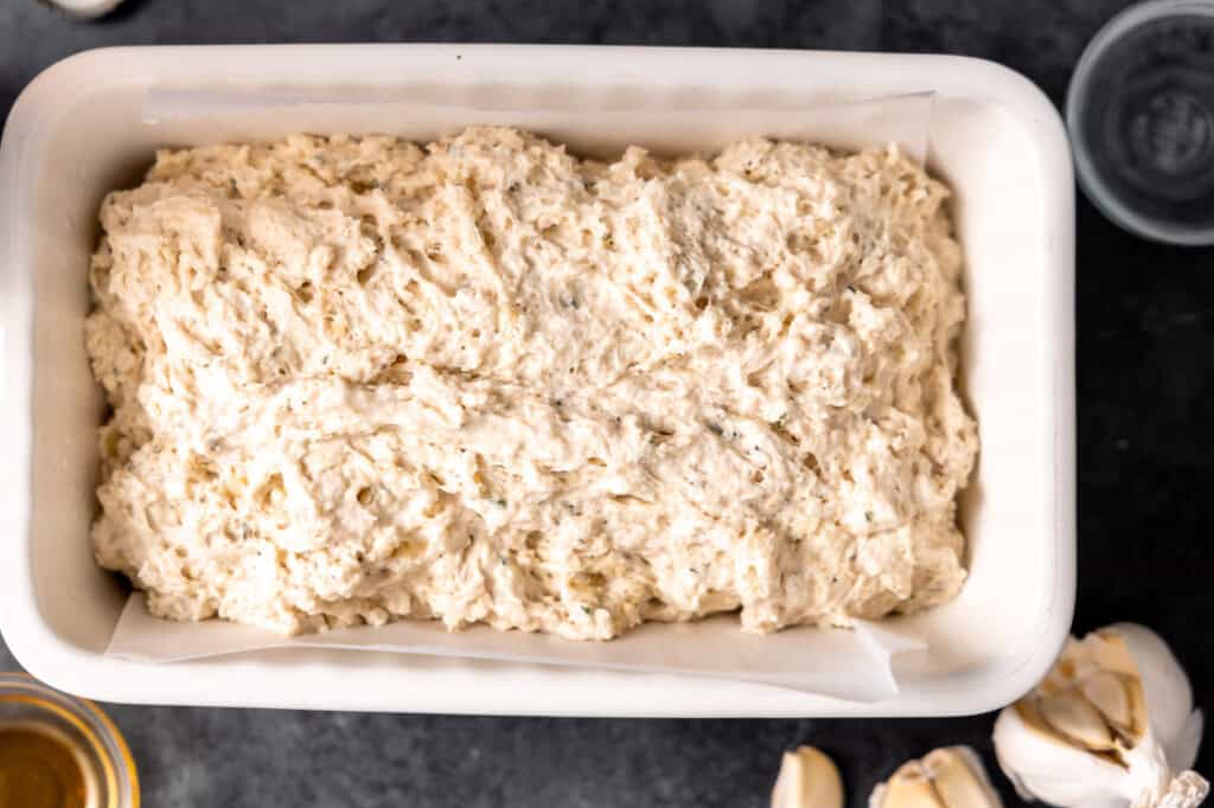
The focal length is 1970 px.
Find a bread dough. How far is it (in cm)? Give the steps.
Pixel: (529, 383)
Opposite edges: (95, 369), (956, 397)
Size in the image = sqrt((956 - 95)**2 + (397 - 369)**2) = 861 px
True size ~ 20.9 cm
Depth = focal length * true size / size in the image = 1970 * 20.9 / 861 = 47.8 cm
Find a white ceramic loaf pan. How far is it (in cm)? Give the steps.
Pixel: (582, 113)
Opposite edges: (2, 334), (1069, 360)
Size in the image = sqrt((1069 - 2)**2 + (360 - 334)**2) = 1067 px
True size ~ 25.9 cm
Depth = focal length * true size / size in the image = 1970 * 25.9 / 1067 = 47.8 cm
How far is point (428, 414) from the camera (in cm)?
47.2
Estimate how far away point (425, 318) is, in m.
0.47
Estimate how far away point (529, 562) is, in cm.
48.6
